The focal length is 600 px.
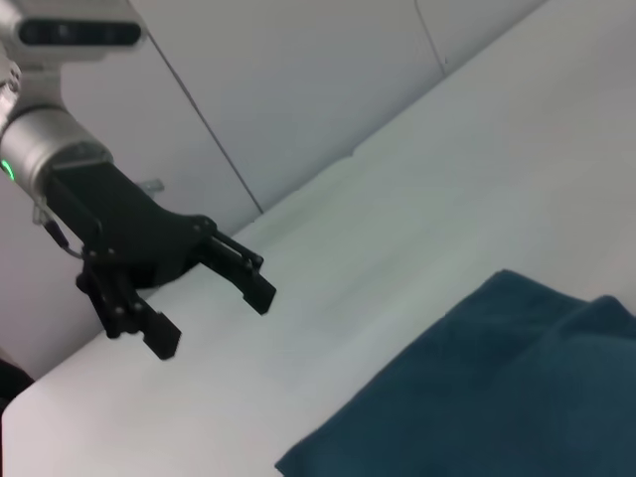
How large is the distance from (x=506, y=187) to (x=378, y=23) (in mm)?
448

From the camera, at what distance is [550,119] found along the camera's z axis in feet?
2.222

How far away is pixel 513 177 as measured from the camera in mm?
613

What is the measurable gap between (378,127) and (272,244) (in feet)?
1.017

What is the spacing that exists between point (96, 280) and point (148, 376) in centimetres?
31.7

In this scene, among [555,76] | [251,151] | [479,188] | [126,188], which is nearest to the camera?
[126,188]

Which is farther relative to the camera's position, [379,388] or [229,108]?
[229,108]

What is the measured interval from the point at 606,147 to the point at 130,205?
0.440 metres

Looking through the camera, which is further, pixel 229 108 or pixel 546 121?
pixel 229 108

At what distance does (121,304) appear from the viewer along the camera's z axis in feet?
1.185

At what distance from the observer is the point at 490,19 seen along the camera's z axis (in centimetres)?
102.5

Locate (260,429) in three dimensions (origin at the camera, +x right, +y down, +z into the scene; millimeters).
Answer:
(-51, 151, 486)

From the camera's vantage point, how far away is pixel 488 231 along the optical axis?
0.558m

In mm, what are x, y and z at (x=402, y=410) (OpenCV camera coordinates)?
(56, 120, 428)

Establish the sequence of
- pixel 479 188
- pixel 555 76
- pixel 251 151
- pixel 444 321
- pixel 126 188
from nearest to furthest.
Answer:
pixel 126 188
pixel 444 321
pixel 479 188
pixel 555 76
pixel 251 151

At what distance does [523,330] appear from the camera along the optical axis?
43.5 centimetres

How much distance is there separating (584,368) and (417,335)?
136mm

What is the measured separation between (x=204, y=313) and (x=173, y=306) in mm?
77

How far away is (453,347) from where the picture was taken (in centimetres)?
45.5

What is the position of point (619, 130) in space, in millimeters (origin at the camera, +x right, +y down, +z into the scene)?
(287, -108, 591)

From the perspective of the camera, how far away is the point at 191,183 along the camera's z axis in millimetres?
863

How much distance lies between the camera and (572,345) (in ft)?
1.322

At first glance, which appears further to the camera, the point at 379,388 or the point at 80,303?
the point at 80,303
